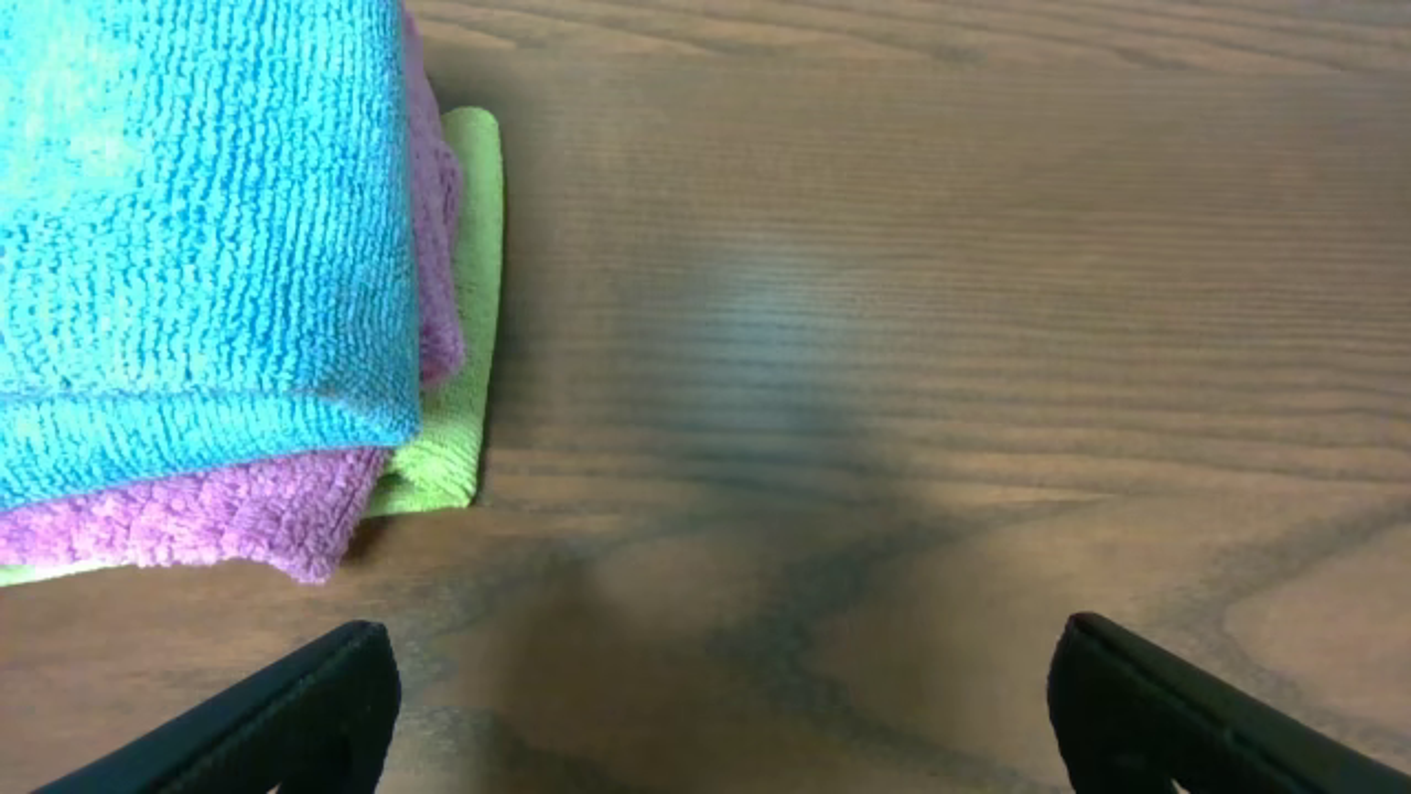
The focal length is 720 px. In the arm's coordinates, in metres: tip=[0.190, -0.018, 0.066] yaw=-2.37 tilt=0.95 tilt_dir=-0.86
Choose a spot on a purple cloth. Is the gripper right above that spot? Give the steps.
Purple cloth: at (267, 510)
Going straight down, the gripper lands at: (675, 707)
Error right in the image ~ -0.083 m
Error up in the image ~ 0.031 m
Image right, in the arm's axes = (cos(yaw), sin(yaw)) = (cos(-2.37), sin(-2.37)) = (-0.717, -0.697)
Image up, in the arm's axes = (-sin(yaw), cos(yaw)) = (0.697, -0.717)
Move = error right * image right + error up * image up = -0.083 * (-0.717, -0.697) + 0.031 * (0.697, -0.717) = (0.081, 0.036) m
Target = tip + move = (0.190, -0.018) + (0.081, 0.036) = (0.271, 0.018) m
Length of the move = sqrt(0.081**2 + 0.036**2) = 0.089 m
Lined up (within 0.02 m)? 0.089 >= 0.02, so no
